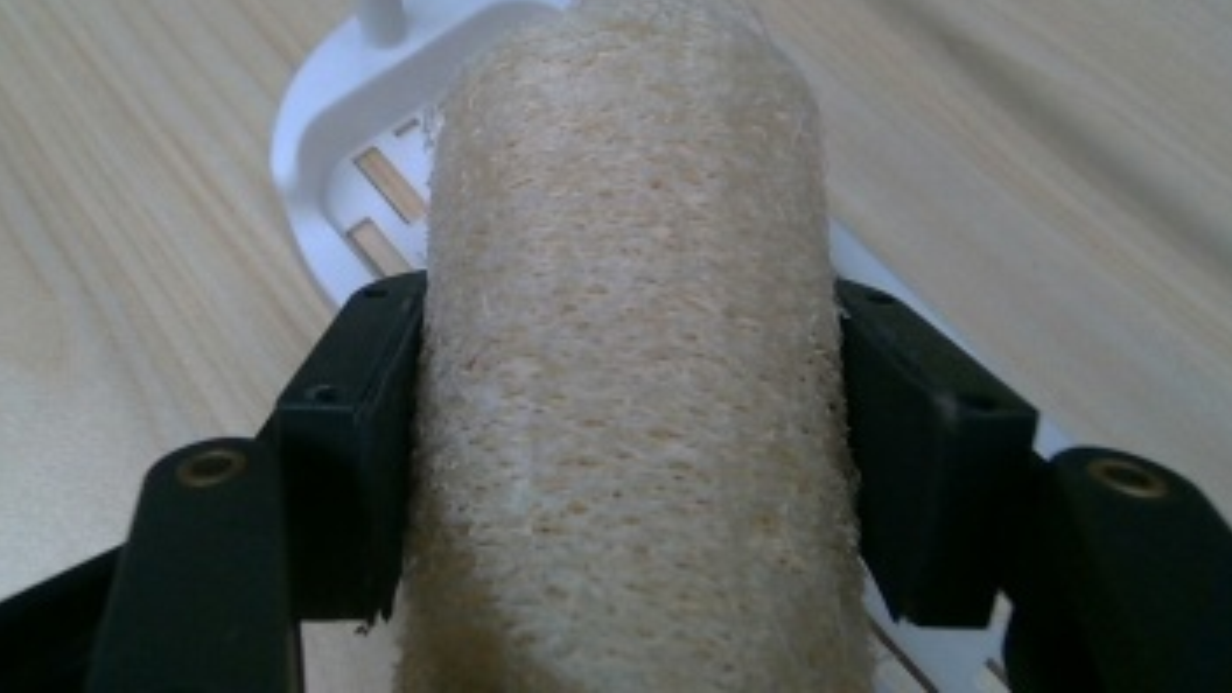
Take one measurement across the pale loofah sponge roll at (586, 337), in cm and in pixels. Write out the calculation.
True span ~ 3.9 cm
Opposite edges: (428, 337), (838, 337)
Span in pixels = 838 - 428 = 410 px
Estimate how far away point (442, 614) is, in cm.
6.1
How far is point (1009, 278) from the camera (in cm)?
13.1
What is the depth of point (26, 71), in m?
0.14
